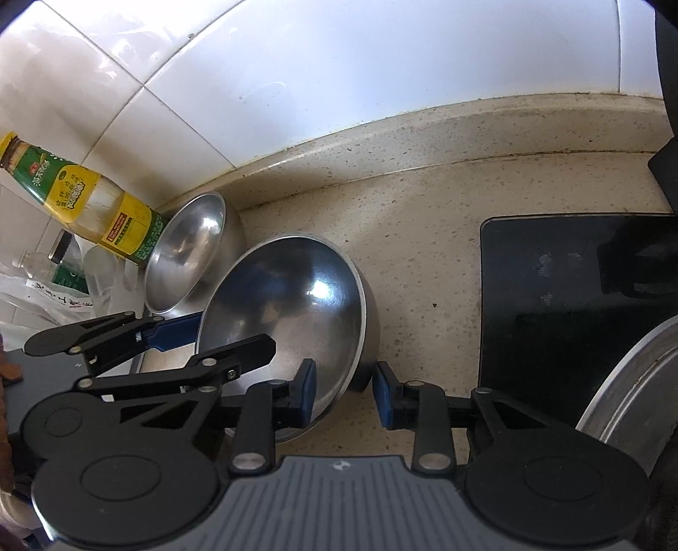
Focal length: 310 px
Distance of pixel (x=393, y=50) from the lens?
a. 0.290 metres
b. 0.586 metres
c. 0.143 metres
c
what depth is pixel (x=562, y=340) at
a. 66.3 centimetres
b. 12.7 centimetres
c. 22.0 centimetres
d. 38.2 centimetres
b
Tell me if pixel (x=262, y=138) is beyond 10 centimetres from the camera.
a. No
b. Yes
b
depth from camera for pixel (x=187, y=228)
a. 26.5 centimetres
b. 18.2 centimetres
a
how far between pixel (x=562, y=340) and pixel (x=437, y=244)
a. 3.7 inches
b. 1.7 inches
a
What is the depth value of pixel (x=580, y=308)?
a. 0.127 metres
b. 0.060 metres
a
